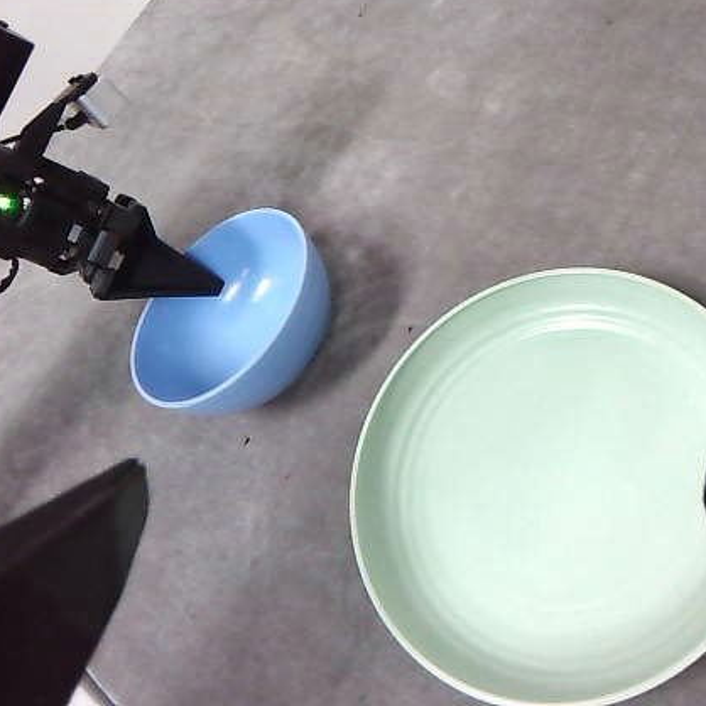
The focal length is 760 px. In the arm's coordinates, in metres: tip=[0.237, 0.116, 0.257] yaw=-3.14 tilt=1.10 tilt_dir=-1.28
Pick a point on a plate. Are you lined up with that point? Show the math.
Plate: pixel (564, 477)
Spot straight below the gripper: right of the picture
Error right in the picture ≈ -0.047 m
Error up in the picture ≈ 0.100 m
Picture right, in the arm's axes = (cos(yaw), sin(yaw)) = (cos(-3.14), sin(-3.14)) = (-1.000, -0.002)
Picture up, in the arm's axes = (-sin(yaw), cos(yaw)) = (0.002, -1.000)
Move = error right * picture right + error up * picture up = -0.047 * (-1.000, -0.002) + 0.100 * (0.002, -1.000) = (0.047, -0.100) m
Goal = tip + move = (0.237, 0.116) + (0.047, -0.100) = (0.284, 0.016) m
Length of the move = sqrt(0.047^2 + (-0.100)^2) = 0.110 m
Lined up (within 0.02 m)? 0.110 >= 0.02, so no
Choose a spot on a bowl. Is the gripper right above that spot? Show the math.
Bowl: pixel (235, 318)
Spot straight below the gripper: right of the picture
Error right in the picture ≈ -0.249 m
Error up in the picture ≈ 0.240 m
Picture right, in the arm's axes = (cos(yaw), sin(yaw)) = (cos(-3.14), sin(-3.14)) = (-1.000, -0.002)
Picture up, in the arm's axes = (-sin(yaw), cos(yaw)) = (0.002, -1.000)
Move = error right * picture right + error up * picture up = -0.249 * (-1.000, -0.002) + 0.240 * (0.002, -1.000) = (0.249, -0.240) m
Goal = tip + move = (0.237, 0.116) + (0.249, -0.240) = (0.486, -0.124) m
Length of the move = sqrt(0.249^2 + (-0.240)^2) = 0.346 m
Lined up (within 0.02 m)? 0.346 >= 0.02, so no
